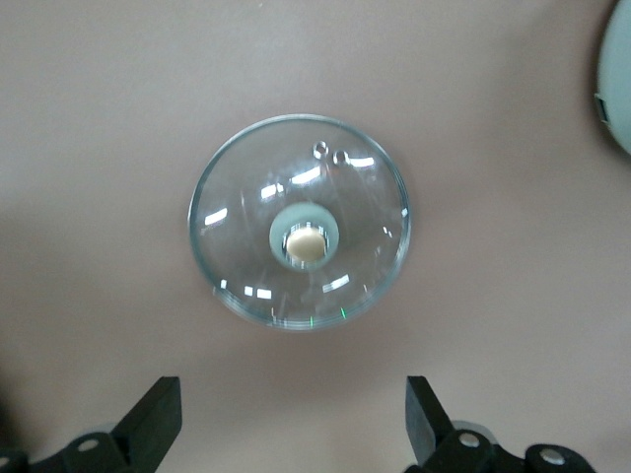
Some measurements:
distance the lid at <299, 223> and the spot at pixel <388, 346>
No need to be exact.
Approximately 21cm.
